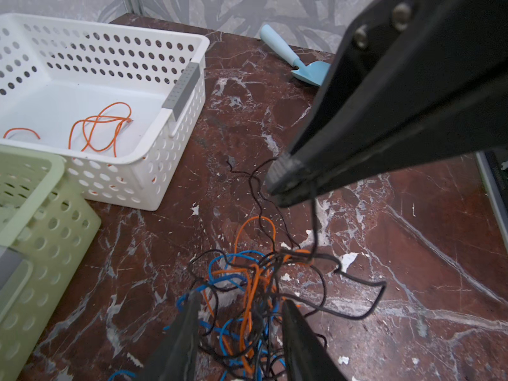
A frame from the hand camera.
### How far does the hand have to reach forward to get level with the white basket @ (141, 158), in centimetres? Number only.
10.1

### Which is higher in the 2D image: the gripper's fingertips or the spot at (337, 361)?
the gripper's fingertips

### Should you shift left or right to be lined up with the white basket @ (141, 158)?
left

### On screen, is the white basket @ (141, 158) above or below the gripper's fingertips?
above

